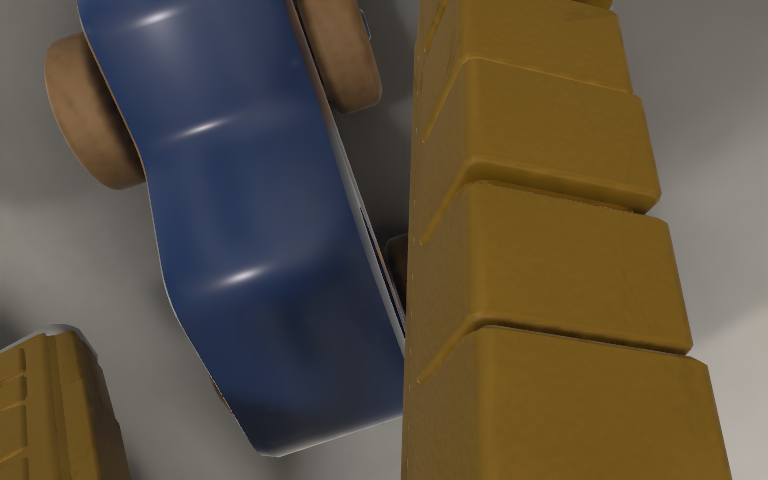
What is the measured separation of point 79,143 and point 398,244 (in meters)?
0.079

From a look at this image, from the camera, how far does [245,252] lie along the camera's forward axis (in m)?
0.125

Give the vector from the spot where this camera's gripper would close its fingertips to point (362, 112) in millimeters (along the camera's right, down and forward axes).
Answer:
(-2, -37, 35)

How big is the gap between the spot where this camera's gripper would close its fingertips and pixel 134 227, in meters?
0.075

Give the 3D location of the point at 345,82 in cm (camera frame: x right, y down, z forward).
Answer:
(-0.8, -3.1, 13.9)

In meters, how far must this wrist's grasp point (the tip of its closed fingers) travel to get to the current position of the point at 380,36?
0.059

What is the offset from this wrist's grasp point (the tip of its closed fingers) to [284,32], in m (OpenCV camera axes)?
(-0.015, -0.043, -0.010)

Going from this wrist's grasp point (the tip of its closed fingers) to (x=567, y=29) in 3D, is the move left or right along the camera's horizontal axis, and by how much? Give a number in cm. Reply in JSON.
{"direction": "right", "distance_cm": 2.1}

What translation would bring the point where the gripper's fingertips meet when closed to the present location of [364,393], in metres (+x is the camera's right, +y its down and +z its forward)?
(-0.001, 0.026, 0.001)

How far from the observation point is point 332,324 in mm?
131

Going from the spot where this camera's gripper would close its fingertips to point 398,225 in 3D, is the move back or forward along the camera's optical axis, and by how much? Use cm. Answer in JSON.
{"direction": "forward", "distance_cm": 5.4}

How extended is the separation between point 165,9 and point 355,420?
8.7 cm

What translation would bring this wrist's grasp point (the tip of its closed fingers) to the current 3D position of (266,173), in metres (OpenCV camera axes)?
(-0.018, -0.017, -0.011)

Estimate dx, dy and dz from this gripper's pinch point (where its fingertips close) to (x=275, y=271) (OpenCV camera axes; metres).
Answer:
(-0.016, 0.001, -0.016)

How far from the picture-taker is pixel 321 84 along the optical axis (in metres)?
0.155

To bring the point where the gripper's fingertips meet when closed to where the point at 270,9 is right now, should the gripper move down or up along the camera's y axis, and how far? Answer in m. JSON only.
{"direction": "up", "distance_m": 0.047}

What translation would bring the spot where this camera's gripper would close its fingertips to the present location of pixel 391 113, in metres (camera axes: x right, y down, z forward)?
(0.005, -0.037, 0.037)

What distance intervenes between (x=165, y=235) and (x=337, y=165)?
0.111 feet

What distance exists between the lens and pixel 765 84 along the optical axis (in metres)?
0.191

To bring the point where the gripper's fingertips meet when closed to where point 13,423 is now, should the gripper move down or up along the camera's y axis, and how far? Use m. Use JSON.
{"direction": "down", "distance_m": 0.026}
